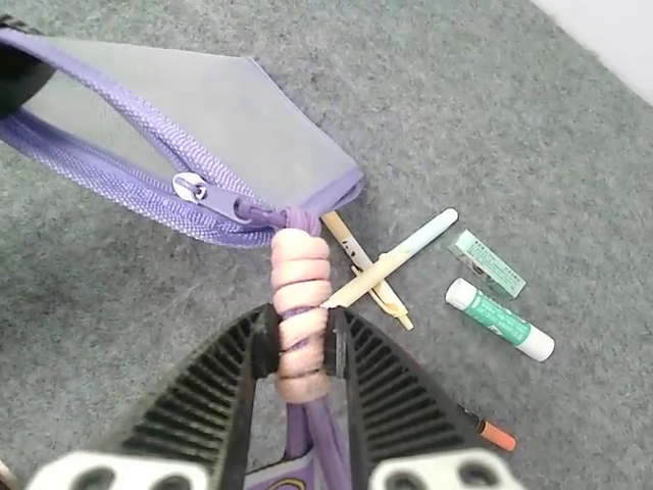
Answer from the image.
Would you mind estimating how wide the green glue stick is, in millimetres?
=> Roughly 19mm.
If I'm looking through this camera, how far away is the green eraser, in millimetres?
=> Roughly 337mm.
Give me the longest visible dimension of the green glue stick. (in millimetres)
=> Roughly 84mm.
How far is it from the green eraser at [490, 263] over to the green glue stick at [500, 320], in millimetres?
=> Roughly 41mm.
